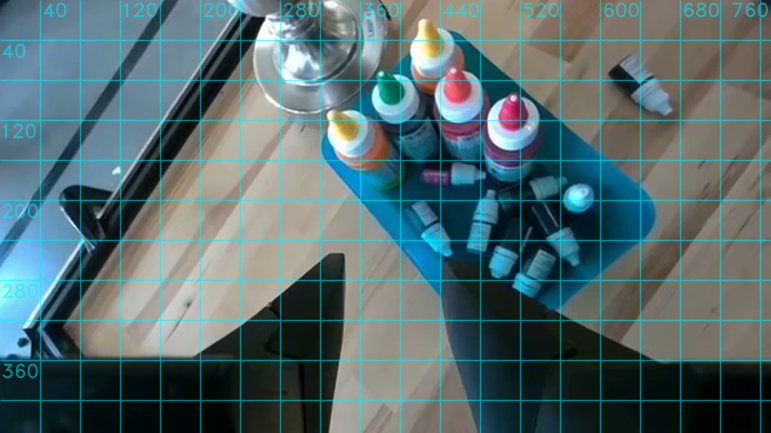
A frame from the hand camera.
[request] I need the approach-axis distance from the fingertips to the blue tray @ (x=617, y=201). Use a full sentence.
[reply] The forward distance from the fingertips along the approach axis to the blue tray @ (x=617, y=201) is 140 mm.
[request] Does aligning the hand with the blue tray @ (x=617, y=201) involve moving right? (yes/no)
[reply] Yes.
